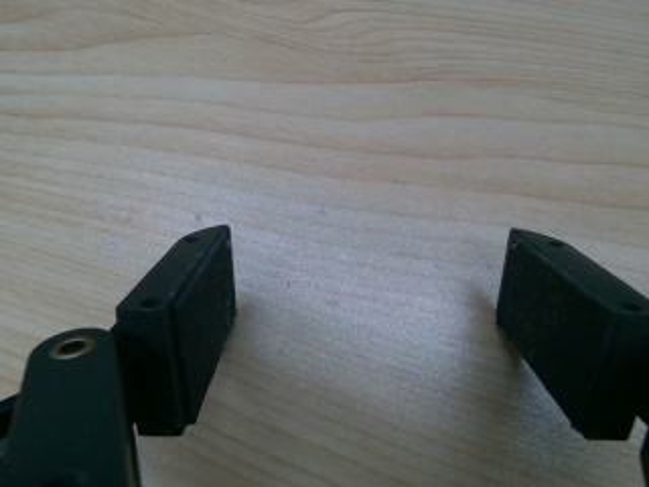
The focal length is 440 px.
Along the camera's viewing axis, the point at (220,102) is 13.9cm out.
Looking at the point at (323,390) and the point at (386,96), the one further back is the point at (386,96).
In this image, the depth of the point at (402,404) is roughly 9.5cm.
